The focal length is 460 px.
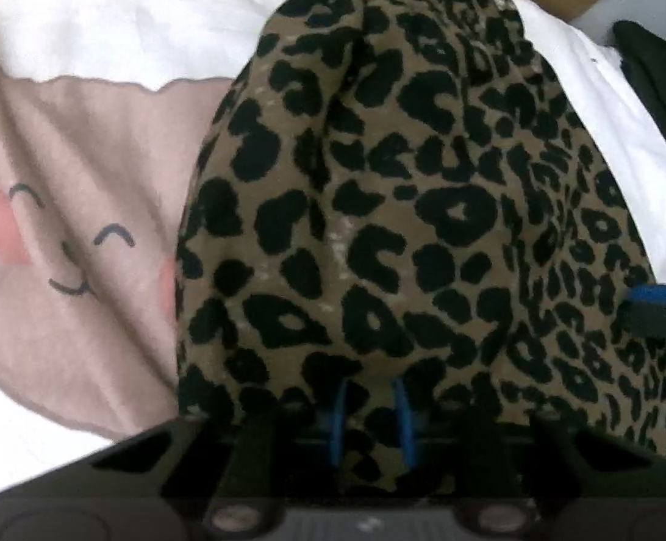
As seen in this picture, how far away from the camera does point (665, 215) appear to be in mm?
249

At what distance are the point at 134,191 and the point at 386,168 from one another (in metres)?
0.087

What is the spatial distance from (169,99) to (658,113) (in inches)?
14.42

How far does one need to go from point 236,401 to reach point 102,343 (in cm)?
4.5

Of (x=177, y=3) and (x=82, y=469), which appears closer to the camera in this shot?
(x=82, y=469)

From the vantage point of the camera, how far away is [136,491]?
2.52 inches

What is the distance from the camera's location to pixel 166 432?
0.084m

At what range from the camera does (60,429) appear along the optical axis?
11.3cm

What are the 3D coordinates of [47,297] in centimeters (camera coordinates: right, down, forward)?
(-9.0, 0.9, 12.3)

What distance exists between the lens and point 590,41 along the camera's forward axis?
30.2 centimetres

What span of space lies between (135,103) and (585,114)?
0.884 feet

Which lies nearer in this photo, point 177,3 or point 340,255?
point 340,255

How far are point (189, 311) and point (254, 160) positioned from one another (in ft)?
0.155

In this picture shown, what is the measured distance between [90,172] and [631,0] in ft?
1.463

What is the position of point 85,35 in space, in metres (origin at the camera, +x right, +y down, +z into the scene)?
(-0.115, -0.105, 0.164)

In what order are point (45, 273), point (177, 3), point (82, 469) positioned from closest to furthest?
point (82, 469) → point (45, 273) → point (177, 3)

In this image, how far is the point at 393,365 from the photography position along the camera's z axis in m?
0.135

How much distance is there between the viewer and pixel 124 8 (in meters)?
0.177

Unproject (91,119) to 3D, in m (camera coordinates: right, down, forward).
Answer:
(-0.094, -0.057, 0.151)

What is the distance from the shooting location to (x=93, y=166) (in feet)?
0.470

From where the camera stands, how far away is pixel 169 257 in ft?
0.469

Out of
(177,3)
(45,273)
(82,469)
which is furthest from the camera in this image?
(177,3)
